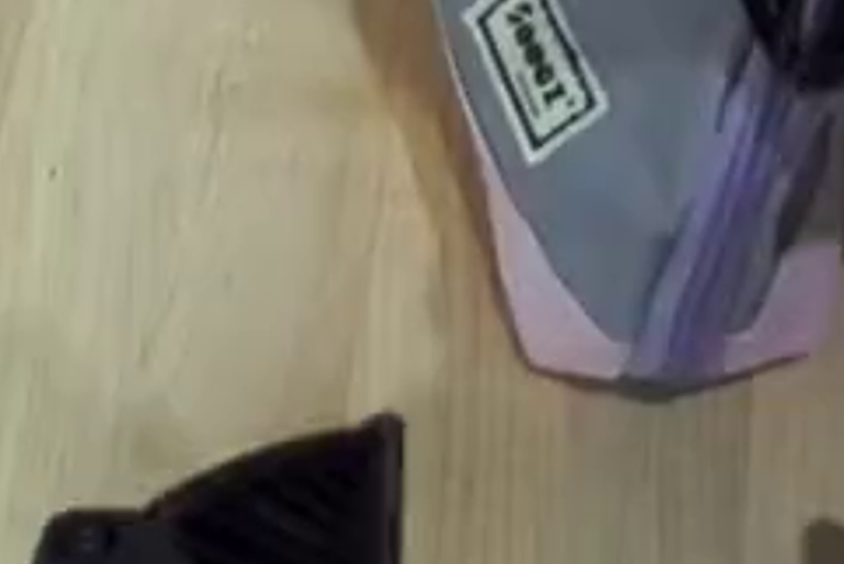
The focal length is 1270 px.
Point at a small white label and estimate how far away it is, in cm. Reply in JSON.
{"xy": [544, 78], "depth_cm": 25.4}
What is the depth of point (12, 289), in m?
0.29
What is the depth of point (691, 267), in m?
0.24
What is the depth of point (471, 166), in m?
0.31
